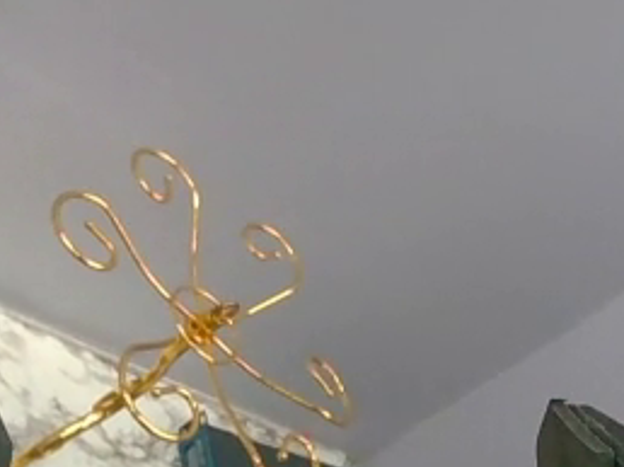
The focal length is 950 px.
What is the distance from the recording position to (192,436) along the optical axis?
995 mm

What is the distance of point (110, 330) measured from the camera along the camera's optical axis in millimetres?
1014

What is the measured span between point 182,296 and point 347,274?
176 millimetres

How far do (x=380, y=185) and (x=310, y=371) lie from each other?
11.93 inches

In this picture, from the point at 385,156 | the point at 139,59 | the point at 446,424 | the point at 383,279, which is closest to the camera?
the point at 139,59

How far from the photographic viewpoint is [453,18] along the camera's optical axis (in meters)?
0.814

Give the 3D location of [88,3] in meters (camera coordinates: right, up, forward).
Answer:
(-0.173, 0.177, 0.749)

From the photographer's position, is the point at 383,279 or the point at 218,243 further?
the point at 383,279

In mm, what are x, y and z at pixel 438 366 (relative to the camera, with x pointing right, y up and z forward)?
(156, -165, 1161)

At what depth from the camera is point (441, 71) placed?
2.791 ft

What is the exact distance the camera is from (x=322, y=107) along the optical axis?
2.812 ft

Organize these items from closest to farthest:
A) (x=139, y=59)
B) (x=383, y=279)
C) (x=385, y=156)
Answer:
(x=139, y=59) → (x=385, y=156) → (x=383, y=279)

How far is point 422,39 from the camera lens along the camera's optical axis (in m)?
0.824

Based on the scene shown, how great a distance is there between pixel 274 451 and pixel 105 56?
1.614 ft

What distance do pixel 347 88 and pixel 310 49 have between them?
0.054 metres

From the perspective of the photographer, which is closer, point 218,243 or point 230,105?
point 230,105

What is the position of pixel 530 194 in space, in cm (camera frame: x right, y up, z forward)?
(22.5, 3.9, 98.0)

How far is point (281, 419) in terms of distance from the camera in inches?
46.11

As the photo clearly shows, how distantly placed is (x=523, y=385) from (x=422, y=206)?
322 millimetres

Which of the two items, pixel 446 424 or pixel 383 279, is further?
pixel 446 424

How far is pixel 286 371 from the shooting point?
3.671 feet

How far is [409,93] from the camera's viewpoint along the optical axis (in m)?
0.862

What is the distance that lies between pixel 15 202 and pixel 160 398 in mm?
287
